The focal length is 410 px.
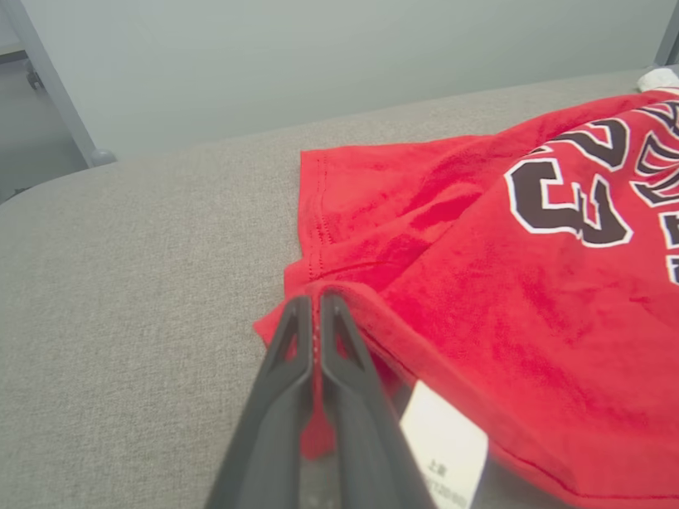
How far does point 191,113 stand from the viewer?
632 millimetres

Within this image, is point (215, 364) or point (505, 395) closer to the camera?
point (505, 395)

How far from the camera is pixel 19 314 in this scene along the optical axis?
0.23 metres

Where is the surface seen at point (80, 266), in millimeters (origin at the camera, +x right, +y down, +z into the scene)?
(-166, 8, 254)

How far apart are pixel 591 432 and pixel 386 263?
10.6cm

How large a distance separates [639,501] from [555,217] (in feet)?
0.39

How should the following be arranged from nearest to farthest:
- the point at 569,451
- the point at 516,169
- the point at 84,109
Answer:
the point at 569,451 < the point at 516,169 < the point at 84,109

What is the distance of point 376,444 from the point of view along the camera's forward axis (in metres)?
0.07

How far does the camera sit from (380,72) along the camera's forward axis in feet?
2.09

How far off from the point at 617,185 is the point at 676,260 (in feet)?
0.17

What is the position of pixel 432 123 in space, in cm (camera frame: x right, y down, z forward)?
(7.7, -11.0, 34.6)

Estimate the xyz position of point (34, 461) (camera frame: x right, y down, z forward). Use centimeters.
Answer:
(-13.0, 8.8, 16.6)

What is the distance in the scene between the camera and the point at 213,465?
0.515ft

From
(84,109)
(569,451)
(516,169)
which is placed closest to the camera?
(569,451)

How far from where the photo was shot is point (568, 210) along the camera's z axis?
0.20 metres

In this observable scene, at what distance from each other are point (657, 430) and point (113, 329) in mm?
241

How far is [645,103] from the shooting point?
0.861 feet

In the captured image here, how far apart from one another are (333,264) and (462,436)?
11.7 centimetres

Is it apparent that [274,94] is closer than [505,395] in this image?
No

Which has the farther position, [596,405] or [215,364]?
[215,364]

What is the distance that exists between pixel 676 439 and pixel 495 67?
0.65m

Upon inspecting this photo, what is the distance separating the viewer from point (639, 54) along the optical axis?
0.69m

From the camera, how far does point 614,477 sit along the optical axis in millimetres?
136
